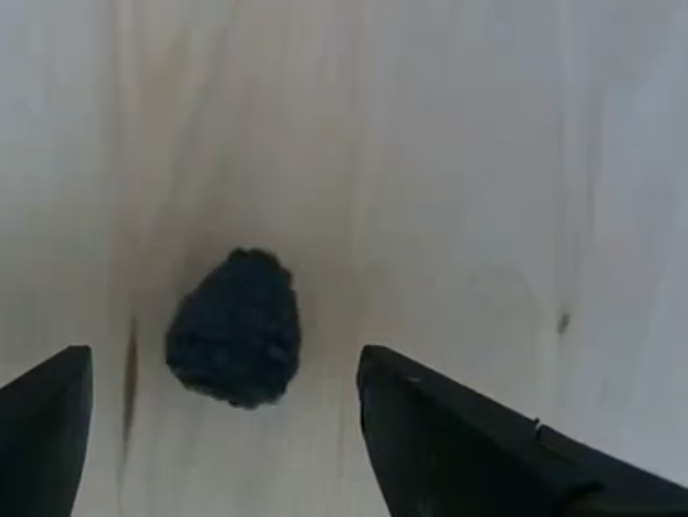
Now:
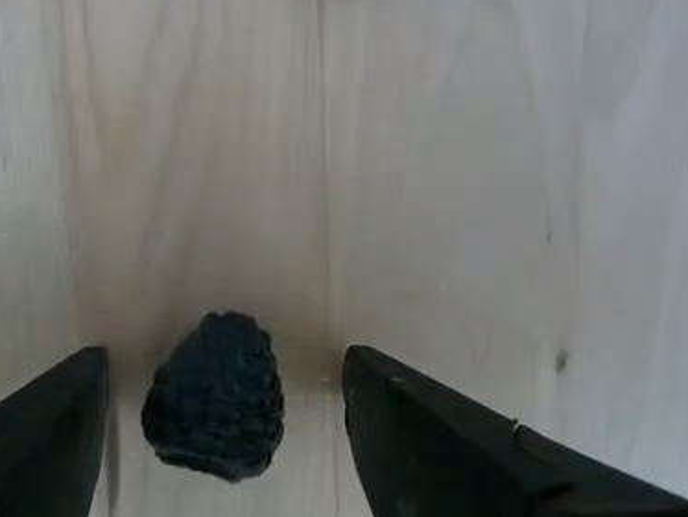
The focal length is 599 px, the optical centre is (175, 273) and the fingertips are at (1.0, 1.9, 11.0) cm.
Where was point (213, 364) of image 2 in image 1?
[235, 298]
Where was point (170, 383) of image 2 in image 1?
[193, 313]
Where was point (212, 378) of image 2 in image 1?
[232, 310]
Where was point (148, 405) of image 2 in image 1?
[172, 330]
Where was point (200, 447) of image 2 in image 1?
[220, 369]
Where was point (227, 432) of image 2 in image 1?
[247, 356]
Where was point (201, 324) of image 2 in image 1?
[228, 258]
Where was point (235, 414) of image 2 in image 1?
[255, 340]
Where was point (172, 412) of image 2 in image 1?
[193, 340]
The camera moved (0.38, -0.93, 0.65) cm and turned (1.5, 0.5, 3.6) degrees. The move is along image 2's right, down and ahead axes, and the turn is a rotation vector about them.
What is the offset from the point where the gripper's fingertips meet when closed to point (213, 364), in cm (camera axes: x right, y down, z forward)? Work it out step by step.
In image 1: (235, 298)
Lens distortion: small
With the camera's turn undone = (235, 298) rotated by (-1.5, -0.5, -3.6) degrees = (232, 310)
Parallax in y = 310 - 364 = -54 px
Pixels from centre = 310 - 273 = 37 px
Depth = (focal length * move down - pixels from centre * move ahead) / parallax = (599 * (-0.93) - 37 * 0.65) / (-54) = (-557.07 - 24.05) / (-54) = -581.12 / (-54) = 10.8 cm
Right of the camera = (x - centre x) * depth / focal length = (213 - 175) * 10.8 / 599 = 0.7 cm
Down from the camera = (y - centre y) * depth / focal length = (364 - 273) * 10.8 / 599 = 1.6 cm
From the fingertips = (right, down, depth) - fingertips = (0.7, 1.6, 10.8) - (1.0, 1.9, 11.0) = (-0.3, -0.3, -0.2) cm
If I closed now, would that point be between the fingertips? yes
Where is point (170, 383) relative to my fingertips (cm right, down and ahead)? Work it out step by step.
In image 1: (193, 313)
Lens distortion: small
With the camera's turn undone = (193, 313) rotated by (-1.5, -0.5, -3.6) degrees = (191, 328)
Parallax in y = 328 - 383 = -55 px
Pixels from centre = 328 - 273 = 55 px
Depth = (focal length * move down - pixels from centre * move ahead) / parallax = (599 * (-0.93) - 55 * 0.65) / (-55) = (-557.07 - 35.75) / (-55) = -592.82 / (-55) = 10.8 cm
Right of the camera = (x - centre x) * depth / focal length = (170 - 175) * 10.8 / 599 = -0.1 cm
Down from the camera = (y - centre y) * depth / focal length = (383 - 273) * 10.8 / 599 = 2.0 cm
From the fingertips = (right, down, depth) - fingertips = (-0.1, 2.0, 10.8) - (1.0, 1.9, 11.0) = (-1.1, 0.1, -0.2) cm
If I closed now, would that point be between the fingertips? yes
